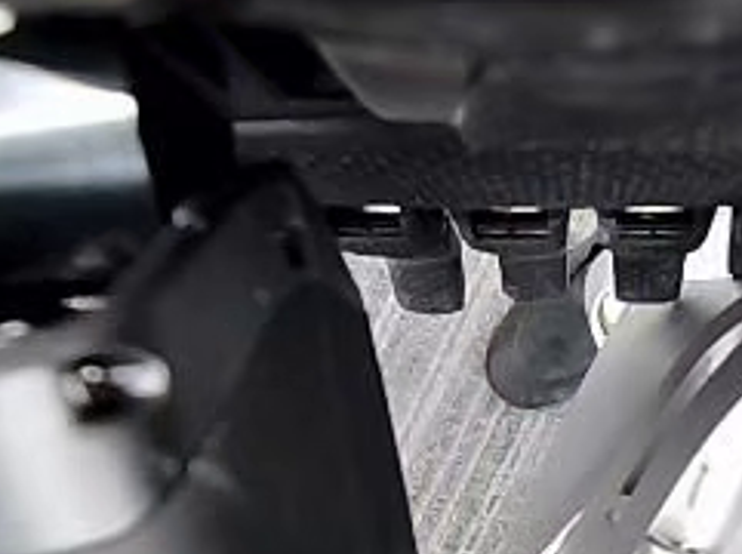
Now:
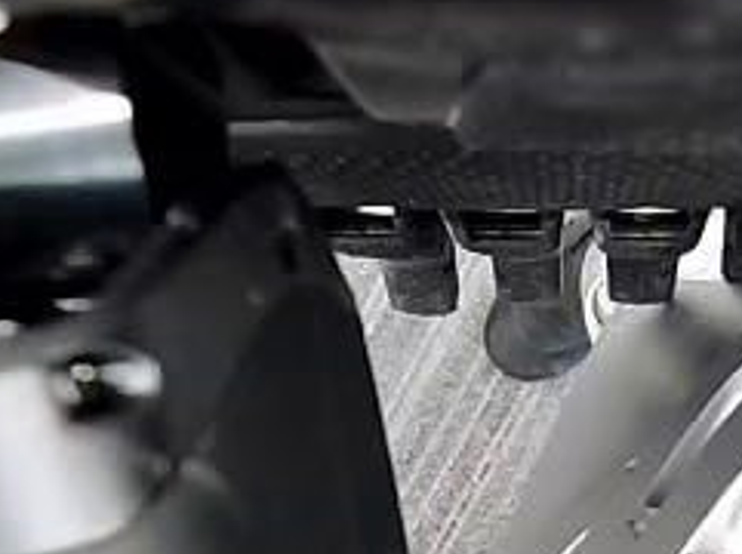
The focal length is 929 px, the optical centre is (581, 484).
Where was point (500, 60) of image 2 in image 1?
on the gripper
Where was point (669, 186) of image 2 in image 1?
on the gripper
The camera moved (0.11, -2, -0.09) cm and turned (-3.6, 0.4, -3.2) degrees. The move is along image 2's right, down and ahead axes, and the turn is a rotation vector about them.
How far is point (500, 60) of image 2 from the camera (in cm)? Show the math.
In image 1: it moves with the camera, so can't triangulate
Estimated depth: about 5.3 cm
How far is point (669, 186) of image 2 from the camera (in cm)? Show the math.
In image 1: it moves with the camera, so can't triangulate
Estimated depth: about 9.9 cm
